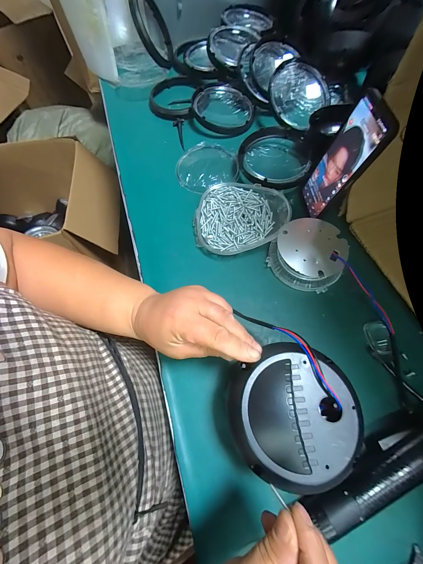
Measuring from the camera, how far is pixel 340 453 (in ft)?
0.684

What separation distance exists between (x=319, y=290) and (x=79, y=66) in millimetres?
1396

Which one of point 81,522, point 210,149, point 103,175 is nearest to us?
point 81,522

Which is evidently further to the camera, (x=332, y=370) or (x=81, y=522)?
(x=332, y=370)

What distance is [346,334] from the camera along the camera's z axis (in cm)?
32.8

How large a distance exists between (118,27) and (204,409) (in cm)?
87.5

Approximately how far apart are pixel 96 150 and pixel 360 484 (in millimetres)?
1600

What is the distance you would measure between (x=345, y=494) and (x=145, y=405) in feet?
0.768

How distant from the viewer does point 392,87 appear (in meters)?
0.260

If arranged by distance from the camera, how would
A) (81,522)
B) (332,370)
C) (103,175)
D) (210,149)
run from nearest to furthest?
(81,522) → (332,370) → (210,149) → (103,175)

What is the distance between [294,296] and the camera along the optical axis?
35.5 cm

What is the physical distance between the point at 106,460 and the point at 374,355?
33.5 centimetres

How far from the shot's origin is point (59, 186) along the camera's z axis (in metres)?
1.059

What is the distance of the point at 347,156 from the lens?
1.023 ft

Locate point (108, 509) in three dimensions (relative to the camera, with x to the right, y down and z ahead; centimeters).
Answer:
(-8.4, 18.6, 19.1)

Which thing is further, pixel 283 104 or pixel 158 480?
pixel 283 104

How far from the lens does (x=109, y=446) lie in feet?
0.730

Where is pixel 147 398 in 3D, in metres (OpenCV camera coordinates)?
(-0.082, 0.151, 0.301)

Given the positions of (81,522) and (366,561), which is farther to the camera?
(366,561)

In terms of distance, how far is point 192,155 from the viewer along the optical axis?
484mm

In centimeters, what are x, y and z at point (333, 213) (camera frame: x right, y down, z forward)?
(21.1, -11.9, 40.5)

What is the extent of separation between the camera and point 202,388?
31.3 centimetres

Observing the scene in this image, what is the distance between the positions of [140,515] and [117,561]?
0.247ft
